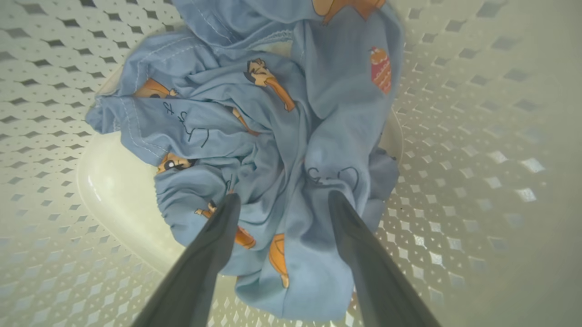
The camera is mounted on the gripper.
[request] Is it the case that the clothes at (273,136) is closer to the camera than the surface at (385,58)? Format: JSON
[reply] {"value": false}
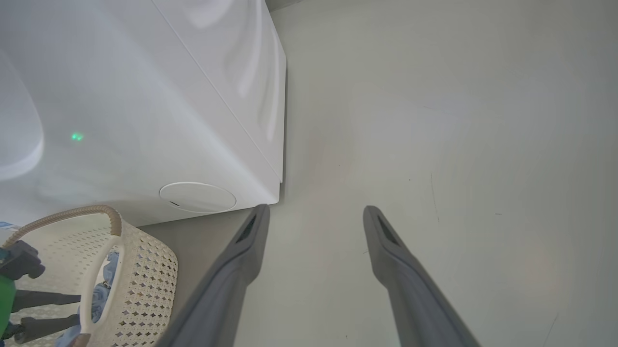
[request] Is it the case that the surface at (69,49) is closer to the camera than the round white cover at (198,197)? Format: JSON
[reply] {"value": true}
